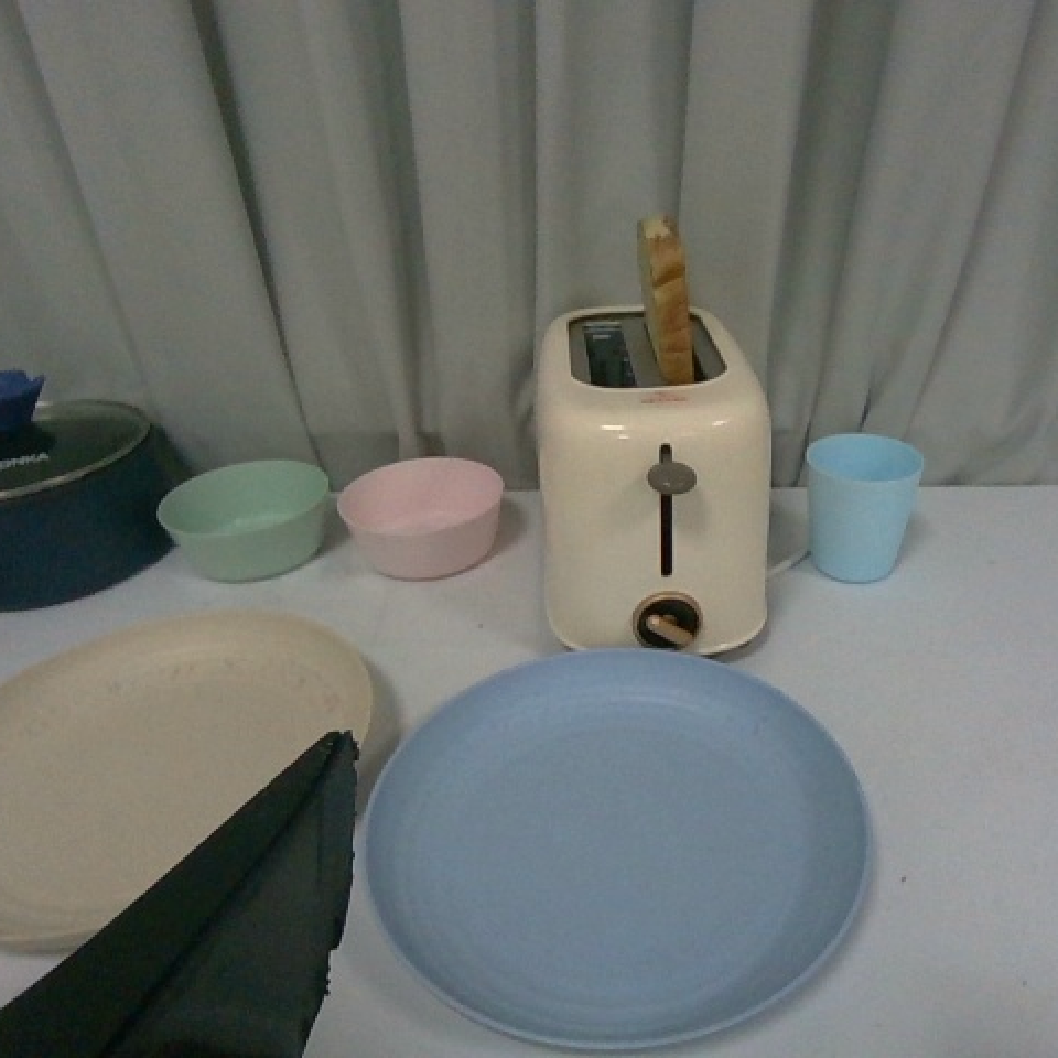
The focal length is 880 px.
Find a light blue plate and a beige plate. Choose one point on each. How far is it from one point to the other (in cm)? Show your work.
Light blue plate: pixel (618, 843), depth ≈ 40.7 cm
Beige plate: pixel (73, 781), depth ≈ 45.0 cm
Gap across the image ≈ 28.1 cm
Depth gap = 45.0 - 40.7 = 4.3 cm
Total distance = sqrt(gap across the image^2 + depth gap^2) = sqrt(28.1^2 + 4.3^2) = 28.4 cm
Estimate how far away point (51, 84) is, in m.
0.547
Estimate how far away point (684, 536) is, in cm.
47.3
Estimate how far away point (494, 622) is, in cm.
57.4
